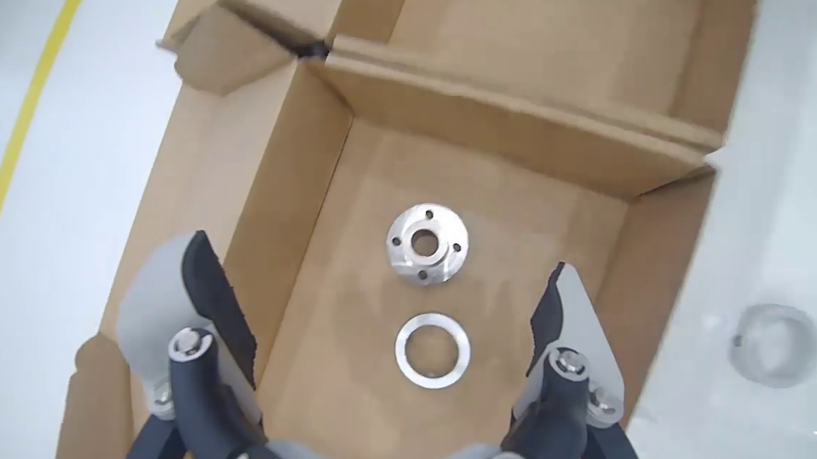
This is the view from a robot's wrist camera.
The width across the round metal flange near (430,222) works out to 2 inches.
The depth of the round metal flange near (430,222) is 9 inches.
